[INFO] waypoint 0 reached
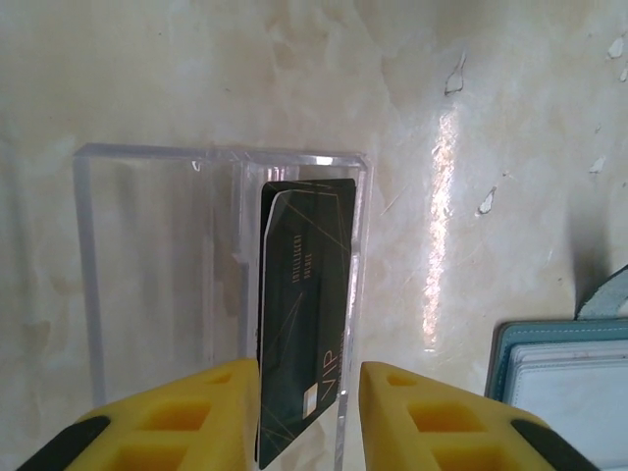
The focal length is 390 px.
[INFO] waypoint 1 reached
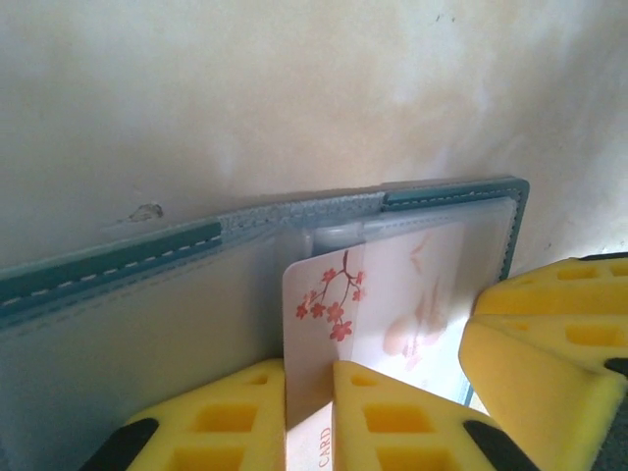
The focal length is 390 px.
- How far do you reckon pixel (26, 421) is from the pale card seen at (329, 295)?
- 5.8 cm
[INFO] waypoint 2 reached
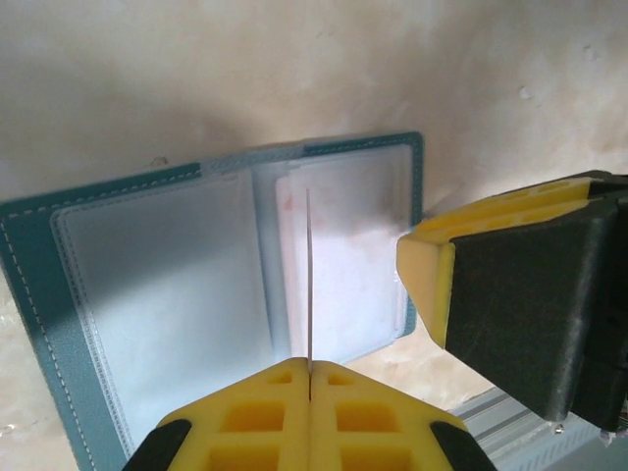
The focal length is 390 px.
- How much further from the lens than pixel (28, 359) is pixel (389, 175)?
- 3.3 cm
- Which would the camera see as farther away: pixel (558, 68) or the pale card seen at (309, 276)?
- pixel (558, 68)
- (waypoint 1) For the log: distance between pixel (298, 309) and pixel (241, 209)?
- 2.3 cm
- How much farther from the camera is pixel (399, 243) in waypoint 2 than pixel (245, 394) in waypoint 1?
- 7.2 cm
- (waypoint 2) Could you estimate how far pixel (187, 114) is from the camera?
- 12.7 cm
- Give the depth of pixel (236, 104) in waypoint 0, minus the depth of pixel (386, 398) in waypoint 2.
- 6.7 cm
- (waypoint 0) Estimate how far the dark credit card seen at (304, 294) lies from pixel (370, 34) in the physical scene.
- 9.8 cm
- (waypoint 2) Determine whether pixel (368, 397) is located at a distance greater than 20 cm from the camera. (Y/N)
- N
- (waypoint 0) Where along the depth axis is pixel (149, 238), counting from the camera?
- 14.3 cm
